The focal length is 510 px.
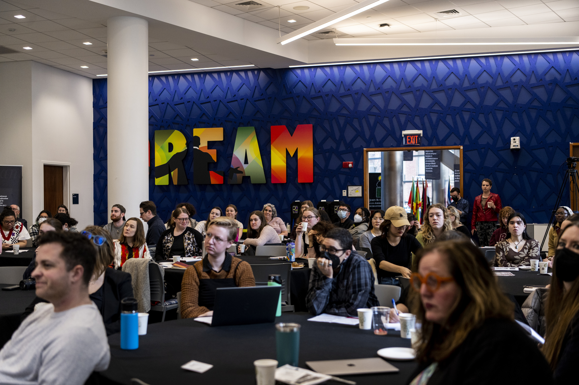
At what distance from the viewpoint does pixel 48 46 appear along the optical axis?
10141 millimetres

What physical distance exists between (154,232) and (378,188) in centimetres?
537

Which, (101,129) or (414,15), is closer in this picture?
(414,15)

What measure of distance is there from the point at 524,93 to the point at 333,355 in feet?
31.1

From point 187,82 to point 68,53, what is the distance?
264 centimetres

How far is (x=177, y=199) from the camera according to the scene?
12211 millimetres

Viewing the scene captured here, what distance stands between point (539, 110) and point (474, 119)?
1189 mm

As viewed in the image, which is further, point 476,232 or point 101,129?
point 101,129

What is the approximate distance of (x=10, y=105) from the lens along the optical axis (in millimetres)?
11445

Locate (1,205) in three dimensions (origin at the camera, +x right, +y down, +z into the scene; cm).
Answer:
(-611, 28, 1089)

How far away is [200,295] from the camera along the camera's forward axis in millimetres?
3178

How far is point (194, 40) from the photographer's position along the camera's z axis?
30.7 ft

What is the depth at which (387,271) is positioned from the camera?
4762 millimetres

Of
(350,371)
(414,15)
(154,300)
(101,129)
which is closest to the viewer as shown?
(350,371)

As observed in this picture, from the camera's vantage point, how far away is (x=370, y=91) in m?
10.9

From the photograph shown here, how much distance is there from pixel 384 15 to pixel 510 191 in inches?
168

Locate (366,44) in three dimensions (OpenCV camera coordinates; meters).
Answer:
(1.32, -2.55, 8.85)

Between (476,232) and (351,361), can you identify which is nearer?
(351,361)

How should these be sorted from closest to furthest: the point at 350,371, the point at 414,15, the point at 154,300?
the point at 350,371 < the point at 154,300 < the point at 414,15

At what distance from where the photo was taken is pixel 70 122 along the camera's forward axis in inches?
483

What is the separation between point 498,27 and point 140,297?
28.6ft

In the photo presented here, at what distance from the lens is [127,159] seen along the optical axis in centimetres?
822

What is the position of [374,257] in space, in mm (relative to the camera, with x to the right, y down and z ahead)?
(795, 616, 4828)
